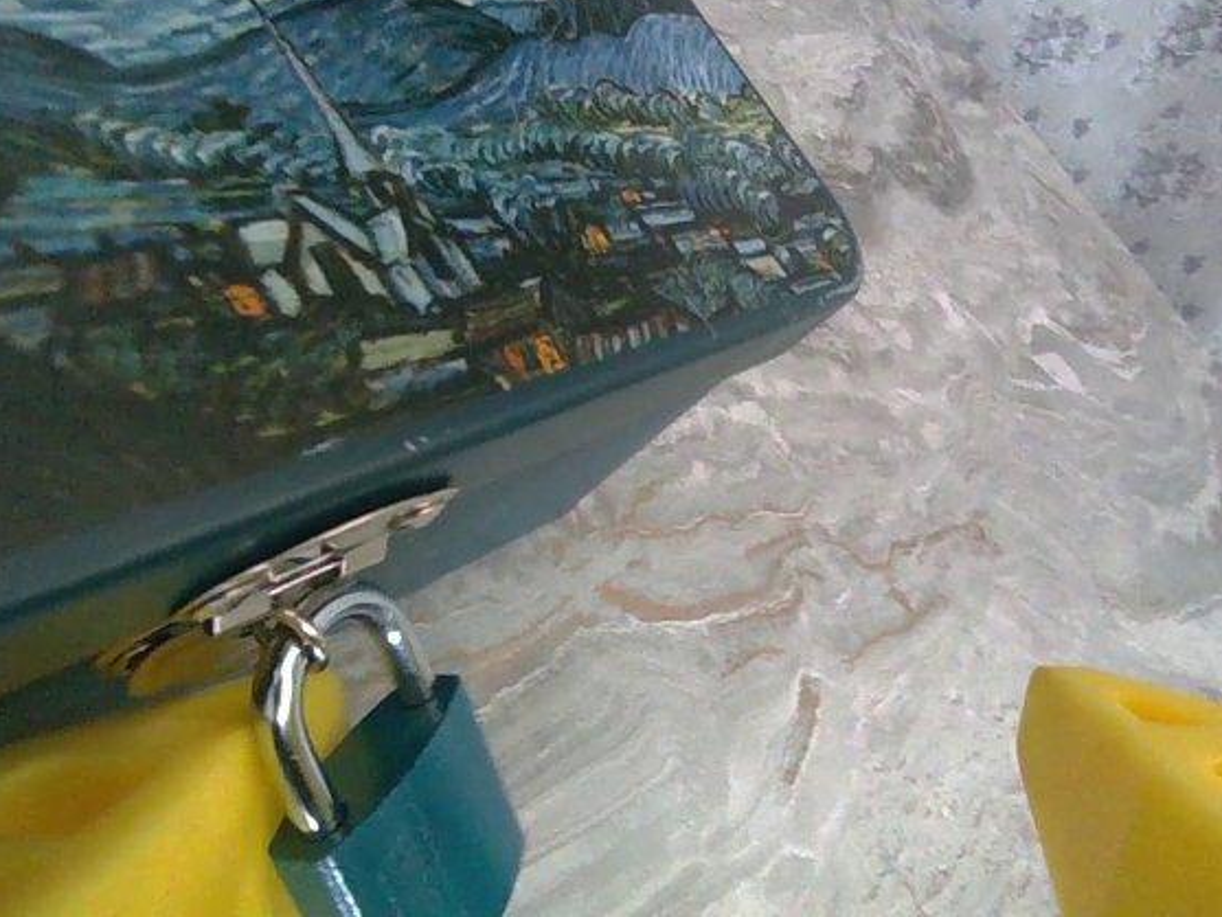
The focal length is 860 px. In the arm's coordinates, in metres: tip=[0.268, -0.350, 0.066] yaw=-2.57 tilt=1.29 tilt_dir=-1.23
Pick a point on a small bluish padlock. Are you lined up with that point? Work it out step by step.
Small bluish padlock: pixel (413, 834)
Going straight down, the gripper lands at: (462, 818)
Offset right in the image ≈ -0.023 m
Offset up in the image ≈ -0.015 m
Image right, in the arm's axes = (cos(yaw), sin(yaw)) = (cos(-2.57), sin(-2.57)) = (-0.841, -0.541)
Image up, in the arm's axes = (-sin(yaw), cos(yaw)) = (0.541, -0.841)
Move = offset right · image right + offset up · image up = -0.023 · (-0.841, -0.541) + (-0.015) · (0.541, -0.841) = (0.011, 0.025) m
Target = tip + move = (0.268, -0.350) + (0.011, 0.025) = (0.279, -0.325) m
Distance to move = √(0.011² + 0.025²) = 0.027 m
Lined up (within 0.02 m)? 0.027 ≥ 0.02, so no
